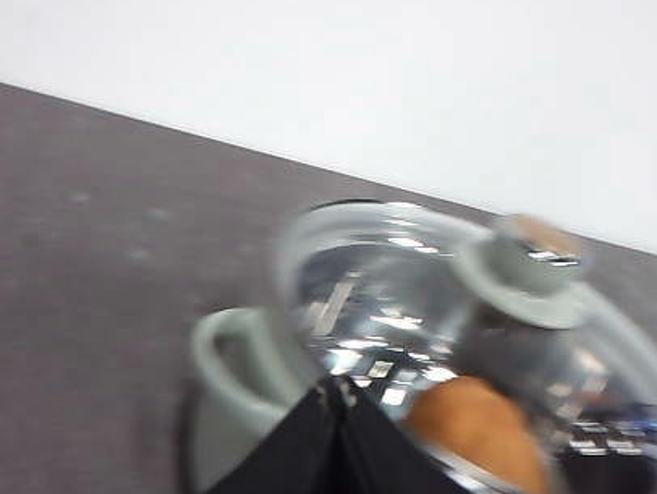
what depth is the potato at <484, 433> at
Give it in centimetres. The potato at <484, 433> sits about 36.1 centimetres away.
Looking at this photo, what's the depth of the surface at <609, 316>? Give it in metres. It's 0.441 metres away.
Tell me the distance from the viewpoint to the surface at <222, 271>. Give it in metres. Roughly 0.595 metres from the viewpoint.
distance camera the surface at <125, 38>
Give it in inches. About 29.7 inches.
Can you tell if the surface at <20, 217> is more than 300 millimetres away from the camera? Yes.
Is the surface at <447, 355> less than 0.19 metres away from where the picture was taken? No.
